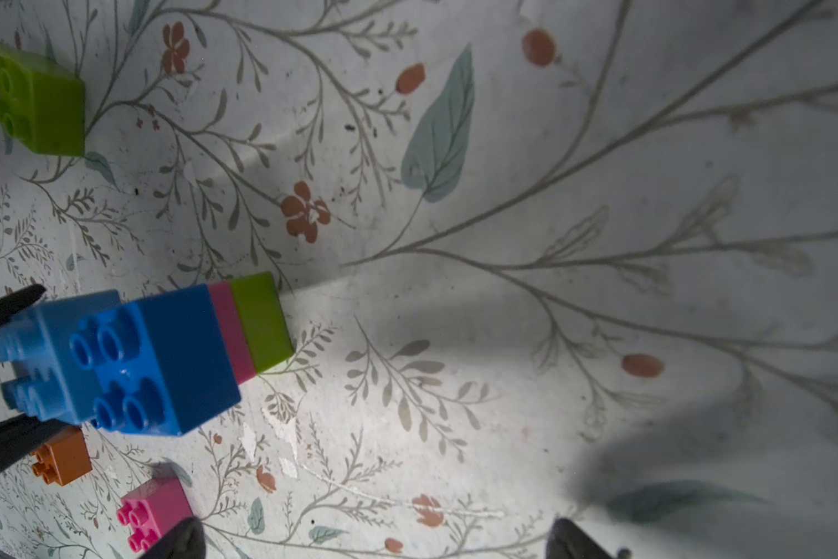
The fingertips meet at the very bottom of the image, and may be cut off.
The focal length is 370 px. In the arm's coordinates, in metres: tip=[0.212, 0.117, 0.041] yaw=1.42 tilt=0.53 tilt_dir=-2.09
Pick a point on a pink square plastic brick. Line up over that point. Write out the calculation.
Pink square plastic brick: pixel (153, 508)
Spot straight below the gripper: (433, 460)
Offset right in the picture ≈ -0.150 m
Offset up in the picture ≈ -0.070 m
Picture right, in the arm's axes = (cos(yaw), sin(yaw)) = (cos(1.42), sin(1.42)) = (0.150, 0.989)
Picture up, in the arm's axes = (-sin(yaw), cos(yaw)) = (-0.989, 0.150)
Move = offset right × picture right + offset up × picture up = -0.150 × (0.150, 0.989) + (-0.070) × (-0.989, 0.150) = (0.047, -0.159) m
Target = tip + move = (0.212, 0.117) + (0.047, -0.159) = (0.259, -0.042) m
Length of the move = √(0.047² + (-0.159)²) = 0.166 m
Lined up before moving (within 0.02 m)? 0.166 ≥ 0.02, so no
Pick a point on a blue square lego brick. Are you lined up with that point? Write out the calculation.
Blue square lego brick: pixel (54, 391)
Spot straight below the gripper: (433, 460)
Offset right in the picture ≈ -0.085 m
Offset up in the picture ≈ 0.030 m
Picture right, in the arm's axes = (cos(yaw), sin(yaw)) = (cos(1.42), sin(1.42)) = (0.150, 0.989)
Picture up, in the arm's axes = (-sin(yaw), cos(yaw)) = (-0.989, 0.150)
Move = offset right × picture right + offset up × picture up = -0.085 × (0.150, 0.989) + 0.030 × (-0.989, 0.150) = (-0.042, -0.080) m
Target = tip + move = (0.212, 0.117) + (-0.042, -0.080) = (0.170, 0.037) m
Length of the move = √((-0.042)² + (-0.080)²) = 0.090 m
Lined up (within 0.02 m)? 0.090 ≥ 0.02, so no
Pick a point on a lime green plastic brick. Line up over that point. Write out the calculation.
Lime green plastic brick: pixel (39, 104)
Spot straight below the gripper: (433, 460)
Offset right in the picture ≈ -0.172 m
Offset up in the picture ≈ 0.113 m
Picture right, in the arm's axes = (cos(yaw), sin(yaw)) = (cos(1.42), sin(1.42)) = (0.150, 0.989)
Picture up, in the arm's axes = (-sin(yaw), cos(yaw)) = (-0.989, 0.150)
Move = offset right × picture right + offset up × picture up = -0.172 × (0.150, 0.989) + 0.113 × (-0.989, 0.150) = (-0.138, -0.153) m
Target = tip + move = (0.212, 0.117) + (-0.138, -0.153) = (0.074, -0.036) m
Length of the move = √((-0.138)² + (-0.153)²) = 0.206 m
Lined up before moving (within 0.02 m)? 0.206 ≥ 0.02, so no
